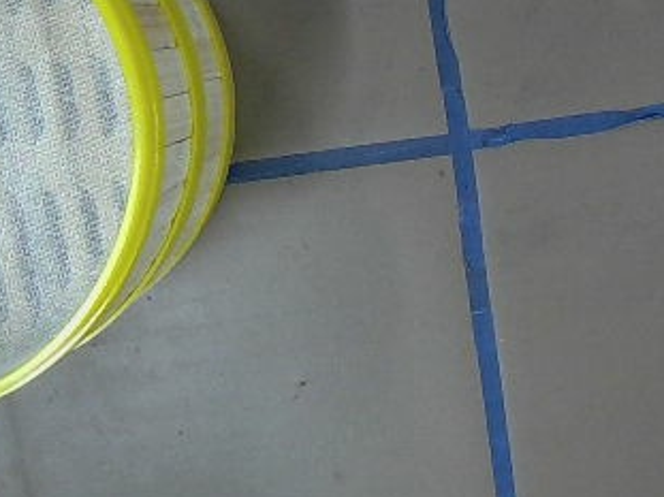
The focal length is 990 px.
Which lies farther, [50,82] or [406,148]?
[406,148]

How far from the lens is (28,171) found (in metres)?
0.40

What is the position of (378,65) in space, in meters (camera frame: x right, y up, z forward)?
(0.022, 0.086, 0.462)

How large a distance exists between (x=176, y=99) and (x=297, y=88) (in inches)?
3.88

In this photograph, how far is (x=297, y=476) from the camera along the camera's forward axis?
0.51m

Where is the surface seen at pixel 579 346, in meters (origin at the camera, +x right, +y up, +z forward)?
(0.121, -0.049, 0.480)

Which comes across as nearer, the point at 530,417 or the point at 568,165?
the point at 568,165

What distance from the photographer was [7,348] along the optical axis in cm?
41.6

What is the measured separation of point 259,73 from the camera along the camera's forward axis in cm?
47.0

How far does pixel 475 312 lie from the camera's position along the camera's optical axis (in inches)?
19.02

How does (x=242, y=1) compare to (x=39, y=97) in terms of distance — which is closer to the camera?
(x=39, y=97)

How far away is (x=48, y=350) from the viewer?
38.5 cm

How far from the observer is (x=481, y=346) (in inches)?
19.15

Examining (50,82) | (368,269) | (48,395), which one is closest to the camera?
(50,82)

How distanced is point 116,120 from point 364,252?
0.471 ft

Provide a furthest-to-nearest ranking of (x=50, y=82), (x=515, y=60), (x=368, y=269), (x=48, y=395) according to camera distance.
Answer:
1. (x=48, y=395)
2. (x=368, y=269)
3. (x=515, y=60)
4. (x=50, y=82)

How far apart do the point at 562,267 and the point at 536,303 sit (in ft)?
0.07

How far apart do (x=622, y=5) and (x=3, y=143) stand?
0.27 m

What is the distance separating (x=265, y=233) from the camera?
0.49m

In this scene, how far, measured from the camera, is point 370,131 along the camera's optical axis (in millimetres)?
470

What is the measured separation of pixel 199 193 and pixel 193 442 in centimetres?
14.5

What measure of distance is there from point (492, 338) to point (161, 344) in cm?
16.3

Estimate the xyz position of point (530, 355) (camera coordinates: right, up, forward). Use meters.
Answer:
(0.098, -0.053, 0.484)
